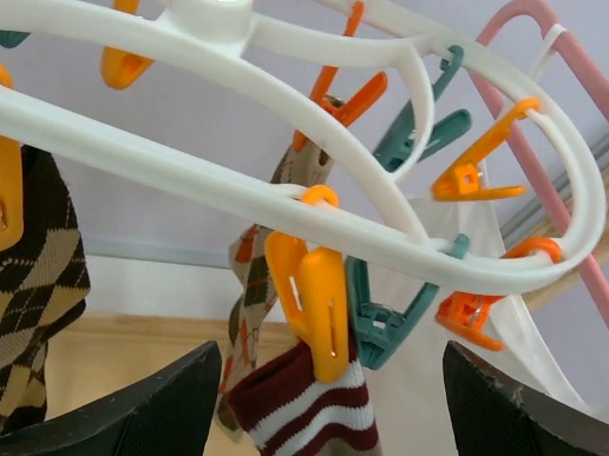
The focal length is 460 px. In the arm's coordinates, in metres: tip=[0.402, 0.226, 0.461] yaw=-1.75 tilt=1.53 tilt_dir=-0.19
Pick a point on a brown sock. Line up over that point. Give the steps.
Brown sock: pixel (313, 433)
Where the gripper would land: (326, 350)
Error right in the picture ≈ 0.008 m (measured in the arm's xy plane; from this camera angle, the point appears left of the landing spot)
Error up in the picture ≈ -0.016 m
Picture right, in the arm's axes = (cos(yaw), sin(yaw)) = (cos(-1.75), sin(-1.75)) = (-0.178, -0.984)
Picture up, in the arm's axes = (-sin(yaw), cos(yaw)) = (0.984, -0.178)
Move = error right × picture right + error up × picture up = 0.008 × (-0.178, -0.984) + (-0.016) × (0.984, -0.178) = (-0.017, -0.005) m
Target = tip + move = (0.402, 0.226) + (-0.017, -0.005) = (0.385, 0.221) m
Distance to move = √((-0.017)² + (-0.005)²) = 0.018 m
Lined up to begin with (within 0.02 m)? 0.018 < 0.02, so yes
